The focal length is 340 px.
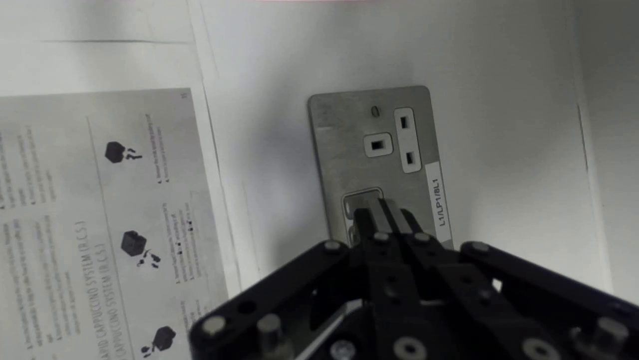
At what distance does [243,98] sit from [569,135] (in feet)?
0.87

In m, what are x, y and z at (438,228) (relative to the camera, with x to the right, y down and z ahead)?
(0.079, 0.031, 0.219)

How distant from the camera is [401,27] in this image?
214 millimetres

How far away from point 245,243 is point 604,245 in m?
0.30

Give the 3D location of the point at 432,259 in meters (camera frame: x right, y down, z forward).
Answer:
(0.039, 0.027, 0.114)

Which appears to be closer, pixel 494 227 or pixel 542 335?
pixel 542 335

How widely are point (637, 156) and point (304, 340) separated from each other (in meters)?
0.30

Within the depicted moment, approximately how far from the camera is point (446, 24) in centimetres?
22.9

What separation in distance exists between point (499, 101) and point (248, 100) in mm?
184

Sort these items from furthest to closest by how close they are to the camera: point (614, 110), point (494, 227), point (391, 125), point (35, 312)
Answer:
point (614, 110)
point (494, 227)
point (391, 125)
point (35, 312)

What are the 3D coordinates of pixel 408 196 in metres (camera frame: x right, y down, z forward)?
(0.058, 0.010, 0.211)

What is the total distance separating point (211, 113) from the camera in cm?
16.6

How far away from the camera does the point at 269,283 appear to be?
0.329ft

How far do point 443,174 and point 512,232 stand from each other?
0.08 m

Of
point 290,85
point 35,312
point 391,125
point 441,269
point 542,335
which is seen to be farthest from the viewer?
point 391,125

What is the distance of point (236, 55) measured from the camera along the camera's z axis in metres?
0.17

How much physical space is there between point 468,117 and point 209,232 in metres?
0.18

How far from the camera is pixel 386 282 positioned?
0.09 metres

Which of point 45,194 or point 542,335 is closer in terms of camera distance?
point 542,335

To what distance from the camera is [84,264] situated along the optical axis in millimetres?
141

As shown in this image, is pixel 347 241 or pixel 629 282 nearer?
pixel 347 241

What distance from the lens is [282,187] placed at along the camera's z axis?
0.588 feet

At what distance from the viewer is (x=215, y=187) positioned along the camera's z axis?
0.542 feet
